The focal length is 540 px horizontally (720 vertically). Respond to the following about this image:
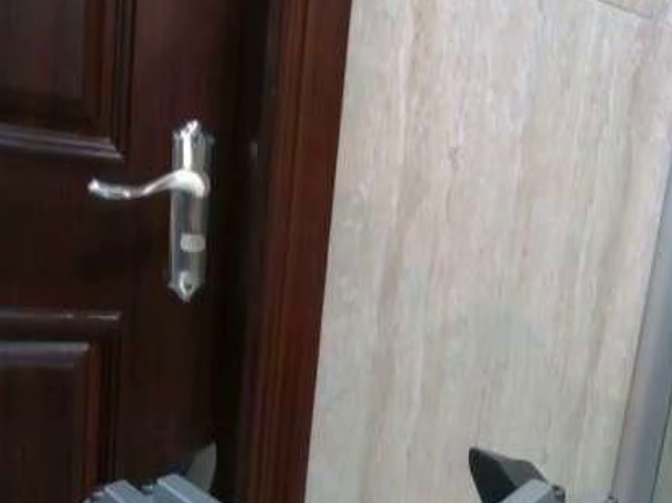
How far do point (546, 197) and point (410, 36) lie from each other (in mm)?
235

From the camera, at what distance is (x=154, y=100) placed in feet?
1.783

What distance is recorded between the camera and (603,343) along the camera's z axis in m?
0.754

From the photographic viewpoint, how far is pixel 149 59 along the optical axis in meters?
0.538

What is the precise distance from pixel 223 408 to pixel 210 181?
0.625ft

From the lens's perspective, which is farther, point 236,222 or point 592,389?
point 592,389

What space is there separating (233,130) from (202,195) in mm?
63

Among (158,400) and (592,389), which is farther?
(592,389)

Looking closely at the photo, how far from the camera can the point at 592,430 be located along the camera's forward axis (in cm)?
75.6

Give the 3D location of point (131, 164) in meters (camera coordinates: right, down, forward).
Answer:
(-0.208, -0.066, 0.542)

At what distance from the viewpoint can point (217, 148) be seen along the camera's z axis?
571 mm

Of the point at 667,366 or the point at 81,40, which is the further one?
the point at 667,366

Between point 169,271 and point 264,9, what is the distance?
0.740 feet

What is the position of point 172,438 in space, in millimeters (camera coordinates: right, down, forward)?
(-182, 156, 584)

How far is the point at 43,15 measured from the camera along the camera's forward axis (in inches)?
19.62

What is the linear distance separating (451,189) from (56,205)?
43.7 cm

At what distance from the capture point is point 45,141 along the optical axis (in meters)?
0.506

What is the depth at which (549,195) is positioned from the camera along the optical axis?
27.22 inches

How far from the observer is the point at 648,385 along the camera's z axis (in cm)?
82.7

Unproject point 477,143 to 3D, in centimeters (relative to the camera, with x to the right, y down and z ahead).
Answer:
(17.1, -9.7, 65.5)

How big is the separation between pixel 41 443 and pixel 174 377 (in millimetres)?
142
